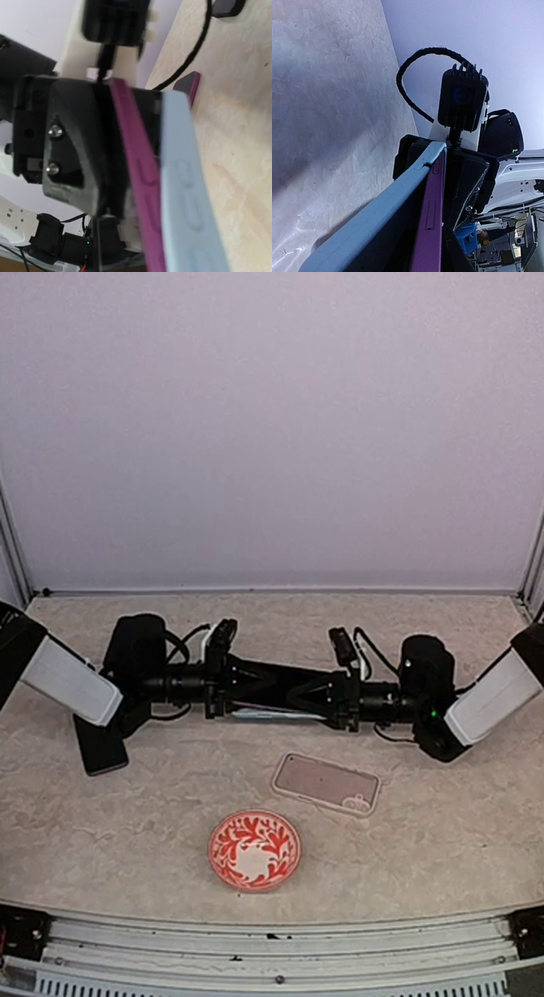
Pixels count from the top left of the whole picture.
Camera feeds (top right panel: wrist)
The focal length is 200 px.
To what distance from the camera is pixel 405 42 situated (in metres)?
0.61

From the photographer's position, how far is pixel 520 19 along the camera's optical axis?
513 mm

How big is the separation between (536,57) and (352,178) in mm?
663

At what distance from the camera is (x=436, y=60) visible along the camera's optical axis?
0.60 m

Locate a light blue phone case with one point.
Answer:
(373, 222)

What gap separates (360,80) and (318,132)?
15.0 centimetres

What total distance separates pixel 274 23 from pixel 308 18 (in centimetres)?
6.4

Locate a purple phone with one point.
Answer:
(433, 228)

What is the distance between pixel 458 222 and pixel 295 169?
15.3cm

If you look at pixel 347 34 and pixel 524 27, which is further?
pixel 524 27

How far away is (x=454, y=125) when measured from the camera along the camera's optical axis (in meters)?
0.17

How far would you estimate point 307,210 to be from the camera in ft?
0.53

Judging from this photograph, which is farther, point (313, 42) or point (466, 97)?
point (313, 42)

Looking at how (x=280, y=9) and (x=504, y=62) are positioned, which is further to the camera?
(x=504, y=62)

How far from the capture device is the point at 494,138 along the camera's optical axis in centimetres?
24.5

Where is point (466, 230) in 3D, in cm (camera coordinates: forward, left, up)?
(80.8, -25.5, -42.4)

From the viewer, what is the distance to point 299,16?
0.18 metres

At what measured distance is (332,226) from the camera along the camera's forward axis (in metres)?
0.19

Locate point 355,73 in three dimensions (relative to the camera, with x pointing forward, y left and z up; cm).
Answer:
(30.8, 8.6, 10.0)
